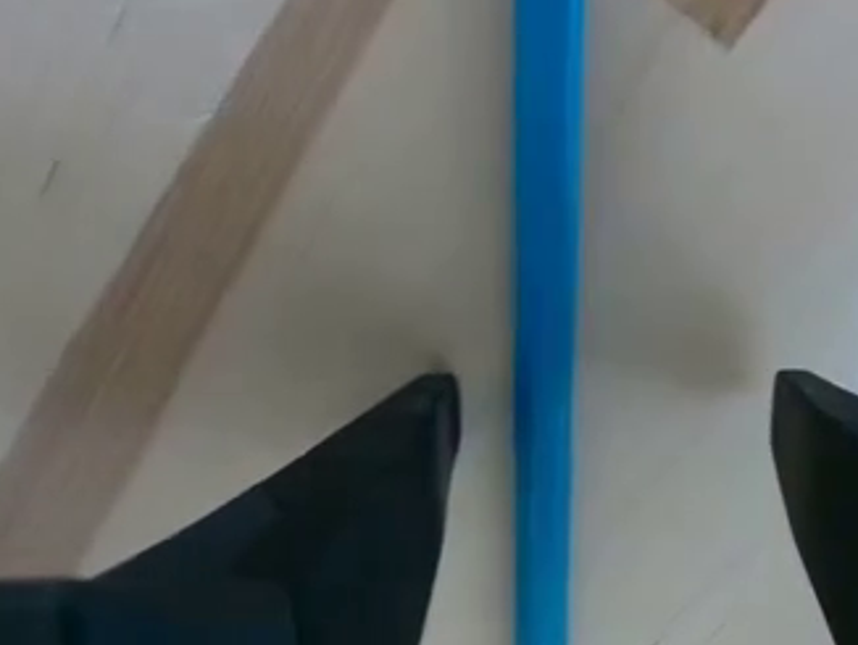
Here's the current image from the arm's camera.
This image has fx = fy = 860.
<question>To get my fingers lined up with the blue pencil located at (543, 201), which way and how far do I move sideways (m)?</question>
<answer>left by 0.008 m</answer>
<question>To point directly at the blue pencil located at (543, 201), which way does the arm need to shift in the wrist camera view, upward or downward?</question>
<answer>up</answer>
<question>Let me know the depth of the blue pencil located at (543, 201). In m, please.</question>
<answer>0.096 m</answer>
